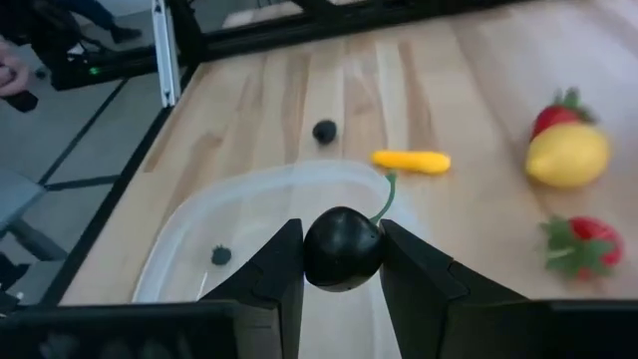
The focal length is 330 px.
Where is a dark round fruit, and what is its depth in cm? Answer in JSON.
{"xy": [342, 247], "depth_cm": 9.3}
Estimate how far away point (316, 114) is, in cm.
35.8
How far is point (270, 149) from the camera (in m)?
0.335
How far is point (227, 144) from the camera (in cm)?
35.7
